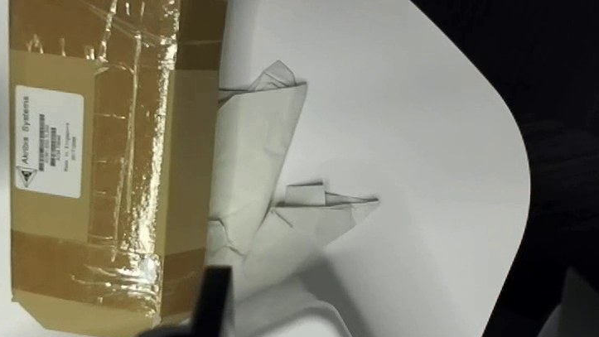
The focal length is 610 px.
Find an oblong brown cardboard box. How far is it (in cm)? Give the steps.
Pixel: (118, 137)
Edges: (11, 129), (214, 129)
Size in pixels = 214 - 11 = 203 px
Physical size ≈ 14.4 cm
Distance = focal length × physical size / size in pixels = 610 × 14.4 / 203 = 43.3 cm
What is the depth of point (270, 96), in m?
0.48
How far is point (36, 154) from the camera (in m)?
0.43
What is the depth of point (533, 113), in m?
1.30
